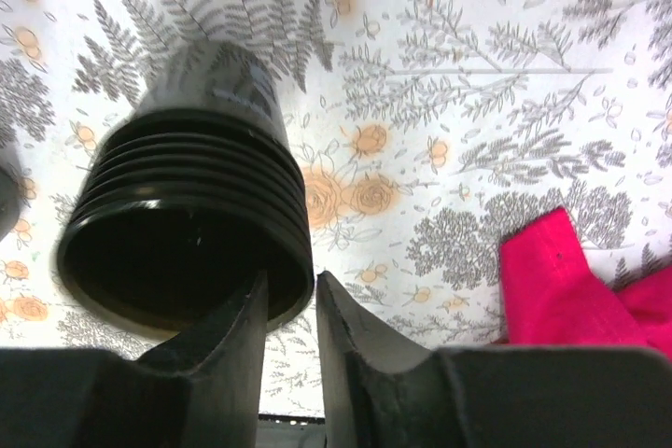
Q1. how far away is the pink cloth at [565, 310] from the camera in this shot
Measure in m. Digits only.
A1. 0.295

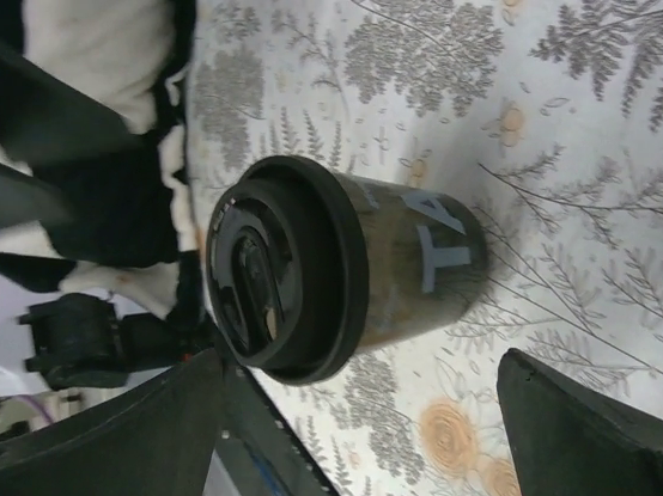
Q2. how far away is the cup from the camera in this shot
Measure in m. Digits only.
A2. 0.170

